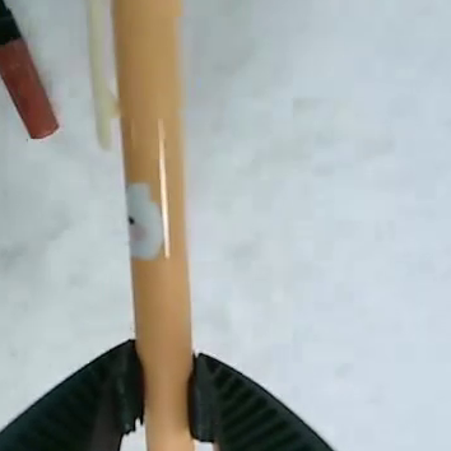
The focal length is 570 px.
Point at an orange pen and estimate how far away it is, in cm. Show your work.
Location: (147, 1)
Edges: (131, 254), (186, 251)
Span in pixels = sqrt((186 - 131)**2 + (254 - 251)**2) = 55 px
True span ~ 1.1 cm
Depth = focal length * true span / span in pixels = 570 * 1.1 / 55 = 11.4 cm
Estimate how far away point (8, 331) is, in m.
0.203
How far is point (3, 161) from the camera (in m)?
0.179
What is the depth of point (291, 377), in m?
0.213
